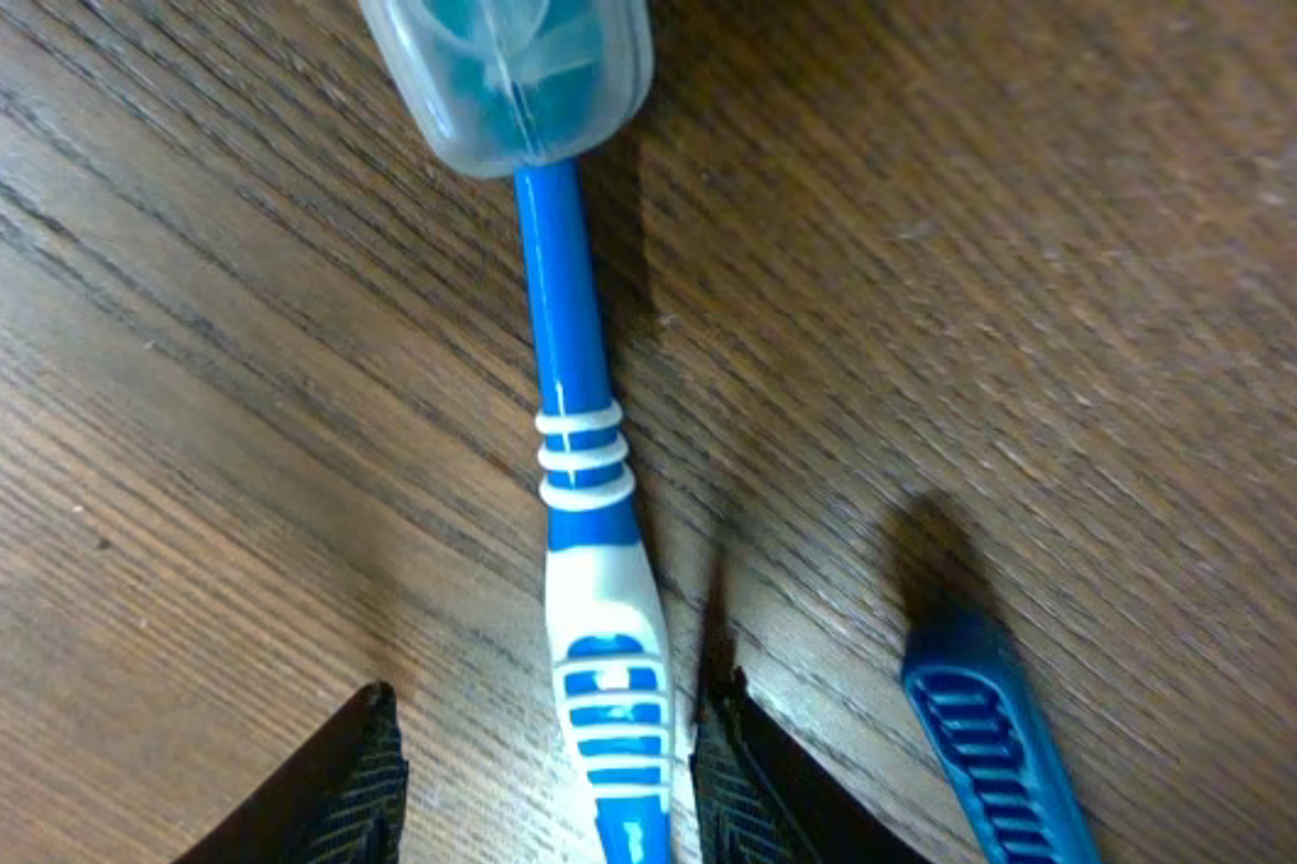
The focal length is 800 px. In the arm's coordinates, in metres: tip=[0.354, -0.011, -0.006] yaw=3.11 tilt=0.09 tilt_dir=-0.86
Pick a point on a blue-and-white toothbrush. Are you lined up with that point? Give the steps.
Blue-and-white toothbrush: pixel (522, 72)
Where the gripper would land: (551, 690)
Offset right in the picture ≈ -0.001 m
Offset up in the picture ≈ 0.070 m
Picture right, in the arm's axes = (cos(yaw), sin(yaw)) = (cos(3.11), sin(3.11)) = (-1.000, 0.032)
Picture up, in the arm's axes = (-sin(yaw), cos(yaw)) = (-0.032, -1.000)
Move = offset right × picture right + offset up × picture up = -0.001 × (-1.000, 0.032) + 0.070 × (-0.032, -1.000) = (-0.001, -0.070) m
New position = tip + move = (0.354, -0.011) + (-0.001, -0.070) = (0.353, -0.081) m
Distance to move = √((-0.001)² + (-0.070)²) = 0.070 m
Lined up (within 0.02 m)? 0.070 ≥ 0.02, so no
